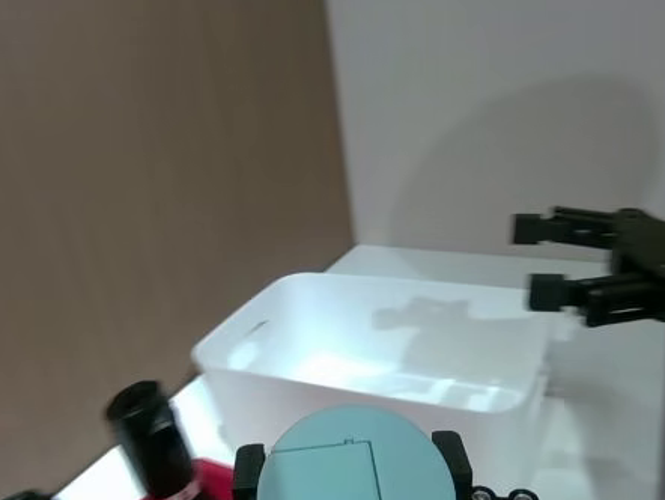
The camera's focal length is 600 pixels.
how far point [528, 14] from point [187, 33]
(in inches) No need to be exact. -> 17 inches
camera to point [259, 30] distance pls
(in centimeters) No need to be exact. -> 76 centimeters
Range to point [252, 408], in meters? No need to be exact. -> 0.51 meters
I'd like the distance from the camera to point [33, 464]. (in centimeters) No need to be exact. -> 53 centimeters
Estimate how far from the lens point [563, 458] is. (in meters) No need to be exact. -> 0.52 meters
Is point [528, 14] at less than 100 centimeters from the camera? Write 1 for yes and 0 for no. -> 1
